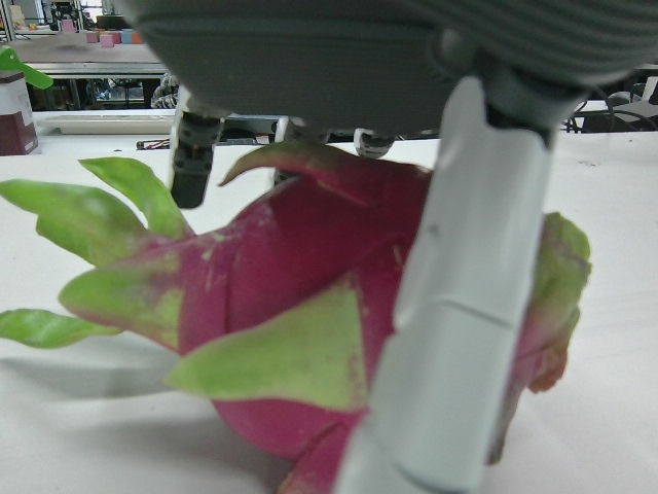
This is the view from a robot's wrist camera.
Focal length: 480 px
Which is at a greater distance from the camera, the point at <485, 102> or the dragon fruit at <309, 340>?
It's the dragon fruit at <309, 340>.
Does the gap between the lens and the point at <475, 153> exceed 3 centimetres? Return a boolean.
True
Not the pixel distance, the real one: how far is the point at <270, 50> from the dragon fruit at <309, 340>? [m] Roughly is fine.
roughly 0.06 metres
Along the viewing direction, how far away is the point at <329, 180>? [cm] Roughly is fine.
It's 13 centimetres away.
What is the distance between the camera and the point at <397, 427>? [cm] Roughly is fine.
6 centimetres, roughly.
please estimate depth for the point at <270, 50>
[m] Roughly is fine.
Somewhere near 0.08 metres.
